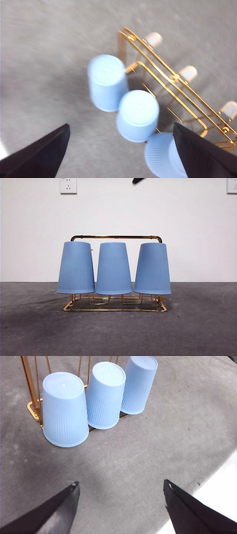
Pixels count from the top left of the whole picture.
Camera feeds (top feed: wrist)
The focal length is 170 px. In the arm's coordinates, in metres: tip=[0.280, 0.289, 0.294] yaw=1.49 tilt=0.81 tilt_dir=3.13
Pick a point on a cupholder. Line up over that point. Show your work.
Cupholder: at (174, 97)
Spot straight below the gripper: (129, 153)
Error right in the image ≈ 0.111 m
Error up in the image ≈ 0.128 m
Image right, in the arm's axes = (cos(yaw), sin(yaw)) = (cos(1.49), sin(1.49)) = (0.081, 0.997)
Image up, in the arm's axes = (-sin(yaw), cos(yaw)) = (-0.997, 0.081)
Move = error right × image right + error up × image up = 0.111 × (0.081, 0.997) + 0.128 × (-0.997, 0.081) = (-0.119, 0.121) m
Target = tip + move = (0.280, 0.289) + (-0.119, 0.121) = (0.161, 0.410) m
Length of the move = √((-0.119)² + 0.121²) = 0.170 m
Lined up already (within 0.02 m)? 0.170 ≥ 0.02, so no
